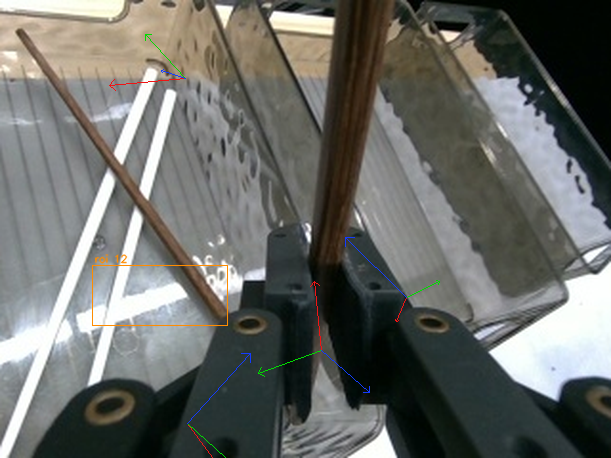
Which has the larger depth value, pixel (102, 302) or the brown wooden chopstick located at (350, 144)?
pixel (102, 302)
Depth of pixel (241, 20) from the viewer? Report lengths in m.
0.264
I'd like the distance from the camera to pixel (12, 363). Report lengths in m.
0.174
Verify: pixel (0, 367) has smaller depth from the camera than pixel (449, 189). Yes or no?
yes
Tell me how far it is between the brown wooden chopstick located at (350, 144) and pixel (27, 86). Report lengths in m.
0.239
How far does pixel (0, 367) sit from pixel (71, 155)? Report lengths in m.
0.115
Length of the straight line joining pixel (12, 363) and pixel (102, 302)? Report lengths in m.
0.045
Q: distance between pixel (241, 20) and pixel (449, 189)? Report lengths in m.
0.203
